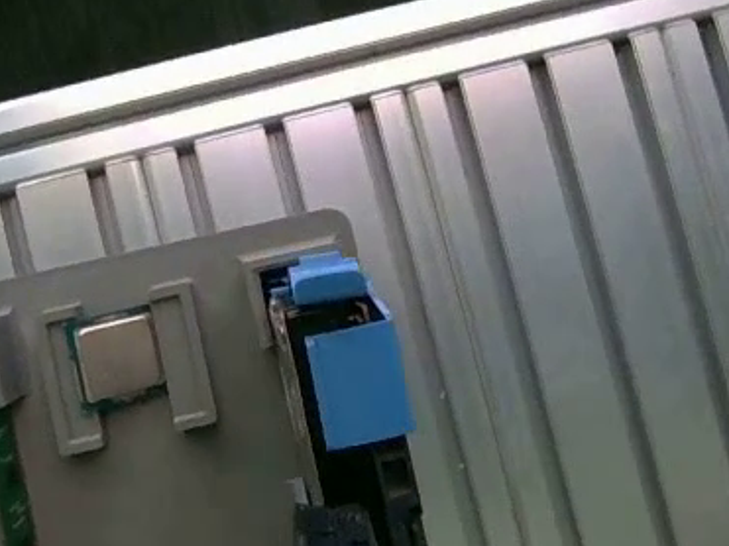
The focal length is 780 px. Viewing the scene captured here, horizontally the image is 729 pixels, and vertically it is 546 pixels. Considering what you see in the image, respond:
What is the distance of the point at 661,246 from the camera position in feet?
1.15

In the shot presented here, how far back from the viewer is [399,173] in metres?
0.34

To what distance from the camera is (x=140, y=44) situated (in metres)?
1.10

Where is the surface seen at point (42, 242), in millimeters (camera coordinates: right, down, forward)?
(-136, -12, 315)

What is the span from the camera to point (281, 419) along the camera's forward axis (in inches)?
12.69

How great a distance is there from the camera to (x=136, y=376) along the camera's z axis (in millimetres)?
307

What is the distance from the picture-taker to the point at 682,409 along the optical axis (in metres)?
0.35

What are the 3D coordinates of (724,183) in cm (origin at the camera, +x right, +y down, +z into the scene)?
(15.5, -4.0, 35.3)

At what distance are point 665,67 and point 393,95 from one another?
12.0 cm

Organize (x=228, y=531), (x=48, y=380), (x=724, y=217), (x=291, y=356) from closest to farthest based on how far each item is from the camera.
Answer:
(x=291, y=356) → (x=48, y=380) → (x=228, y=531) → (x=724, y=217)

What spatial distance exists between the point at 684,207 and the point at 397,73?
13.7 cm

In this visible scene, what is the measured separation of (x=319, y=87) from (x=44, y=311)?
0.15m

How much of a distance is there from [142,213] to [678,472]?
0.829 ft

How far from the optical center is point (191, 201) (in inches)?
12.82

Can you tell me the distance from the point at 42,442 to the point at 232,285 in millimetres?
101

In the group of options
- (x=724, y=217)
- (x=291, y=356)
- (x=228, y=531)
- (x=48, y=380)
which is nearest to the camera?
(x=291, y=356)

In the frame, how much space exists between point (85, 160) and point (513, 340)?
198mm

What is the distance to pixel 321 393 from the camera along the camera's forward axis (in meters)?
0.17

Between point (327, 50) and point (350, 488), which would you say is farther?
point (327, 50)

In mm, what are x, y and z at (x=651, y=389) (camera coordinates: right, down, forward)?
(121, 49, 350)

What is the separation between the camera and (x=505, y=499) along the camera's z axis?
13.51 inches

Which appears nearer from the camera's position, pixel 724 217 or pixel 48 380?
pixel 48 380

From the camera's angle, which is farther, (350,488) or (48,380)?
(48,380)
